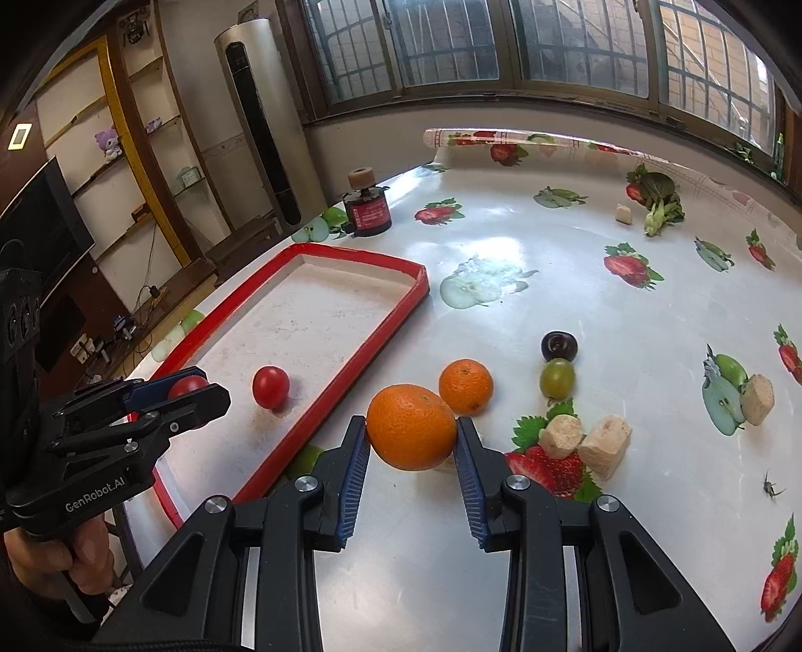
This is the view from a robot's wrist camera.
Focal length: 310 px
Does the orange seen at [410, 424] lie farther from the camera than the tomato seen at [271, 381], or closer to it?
closer
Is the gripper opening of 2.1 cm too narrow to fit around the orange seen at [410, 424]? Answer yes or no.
yes
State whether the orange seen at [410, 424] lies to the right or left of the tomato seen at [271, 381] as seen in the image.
right
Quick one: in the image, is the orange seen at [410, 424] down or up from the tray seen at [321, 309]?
down
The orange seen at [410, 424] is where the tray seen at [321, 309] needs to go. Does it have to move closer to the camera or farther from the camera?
closer
